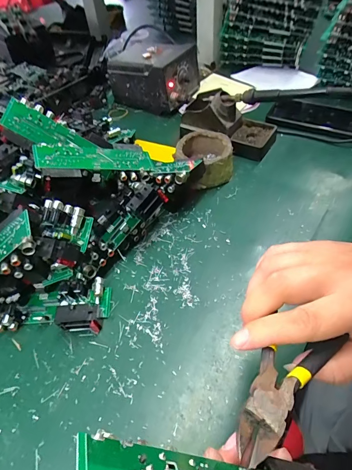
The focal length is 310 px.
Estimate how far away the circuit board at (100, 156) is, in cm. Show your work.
Edge pixels: (32, 156), (150, 159)
True size ≈ 14.8 cm
Apparent size = √((150 − 32)² + (159 − 156)²) = 118 px
Depth = focal length × true size ÷ apparent size = 310 × 14.8 ÷ 118 = 38.9 cm
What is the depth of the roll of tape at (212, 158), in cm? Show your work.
Edge pixels: (201, 129), (201, 189)
True size ≈ 9.1 cm
Apparent size = 189 − 129 = 60 px
Depth = focal length × true size ÷ apparent size = 310 × 9.1 ÷ 60 = 47.0 cm
